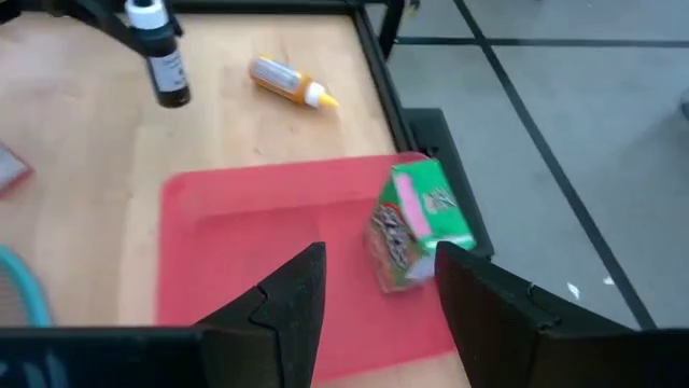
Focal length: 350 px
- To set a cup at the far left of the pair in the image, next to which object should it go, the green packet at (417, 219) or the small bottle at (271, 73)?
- the small bottle
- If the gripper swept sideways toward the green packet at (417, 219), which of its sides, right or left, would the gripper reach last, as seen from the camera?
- right
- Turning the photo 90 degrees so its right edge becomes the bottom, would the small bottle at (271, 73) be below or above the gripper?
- above
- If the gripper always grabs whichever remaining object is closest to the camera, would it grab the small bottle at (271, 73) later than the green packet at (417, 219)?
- yes
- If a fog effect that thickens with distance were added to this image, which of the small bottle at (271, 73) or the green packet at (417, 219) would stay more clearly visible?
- the green packet
